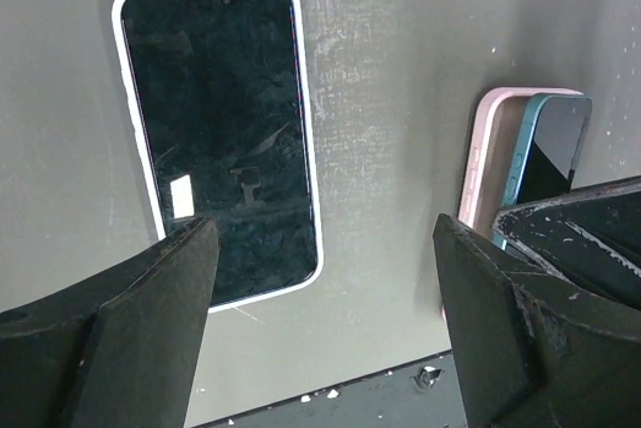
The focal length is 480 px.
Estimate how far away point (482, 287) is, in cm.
10.3
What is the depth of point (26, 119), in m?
0.190
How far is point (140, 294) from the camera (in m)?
0.090
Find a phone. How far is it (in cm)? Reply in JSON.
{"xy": [210, 44], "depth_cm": 19.5}
